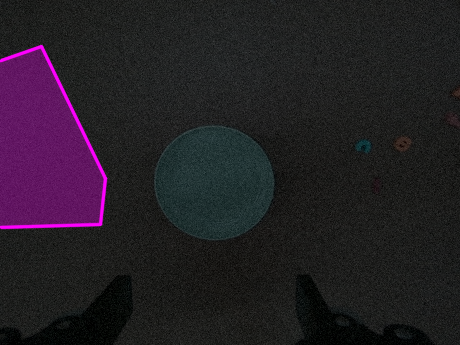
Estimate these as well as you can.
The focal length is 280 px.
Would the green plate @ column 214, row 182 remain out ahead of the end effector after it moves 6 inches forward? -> yep
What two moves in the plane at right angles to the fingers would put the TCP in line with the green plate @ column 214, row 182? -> Correction is 0.8 inches left and 0.9 inches up.
